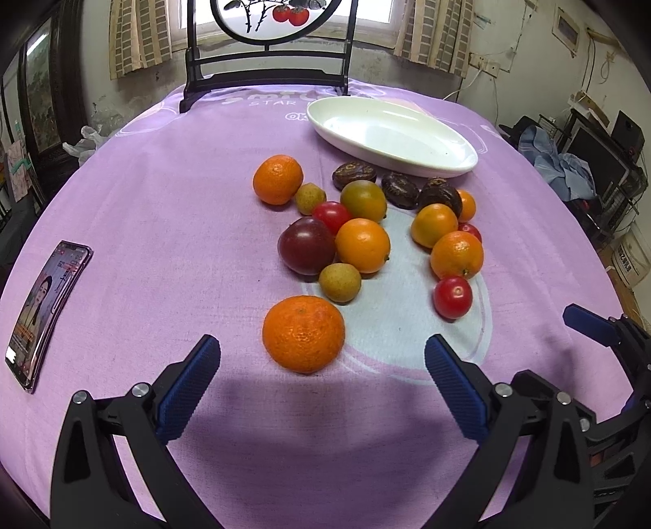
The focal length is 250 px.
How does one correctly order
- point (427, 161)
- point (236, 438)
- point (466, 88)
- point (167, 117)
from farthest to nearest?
point (466, 88)
point (167, 117)
point (427, 161)
point (236, 438)

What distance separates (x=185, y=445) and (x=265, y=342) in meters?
0.082

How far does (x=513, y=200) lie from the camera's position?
0.926 feet

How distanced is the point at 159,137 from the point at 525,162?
0.738 meters

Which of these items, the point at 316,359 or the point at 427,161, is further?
the point at 427,161

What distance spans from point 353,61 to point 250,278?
1158 mm

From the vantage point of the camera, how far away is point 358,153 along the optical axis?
24.9 cm

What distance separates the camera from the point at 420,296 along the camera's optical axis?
17.3cm

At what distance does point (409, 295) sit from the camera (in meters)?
0.173

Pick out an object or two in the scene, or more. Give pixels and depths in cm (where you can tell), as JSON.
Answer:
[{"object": "dark plum", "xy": [306, 245], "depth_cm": 15.5}, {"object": "white oval plate", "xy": [391, 136], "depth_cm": 33.3}, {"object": "phone", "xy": [43, 301]}, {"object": "purple tablecloth", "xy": [163, 212], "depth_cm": 20.2}]

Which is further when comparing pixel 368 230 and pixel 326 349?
pixel 368 230

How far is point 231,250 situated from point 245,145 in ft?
0.582

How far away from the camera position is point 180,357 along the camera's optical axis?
131 millimetres

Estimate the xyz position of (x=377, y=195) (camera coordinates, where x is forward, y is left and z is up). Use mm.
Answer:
(196, -46, 60)

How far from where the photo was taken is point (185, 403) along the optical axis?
2.79 inches

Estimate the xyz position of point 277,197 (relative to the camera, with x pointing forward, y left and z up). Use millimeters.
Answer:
(203, 37, 59)

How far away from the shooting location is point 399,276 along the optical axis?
0.599 ft

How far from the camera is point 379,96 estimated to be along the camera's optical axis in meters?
0.466
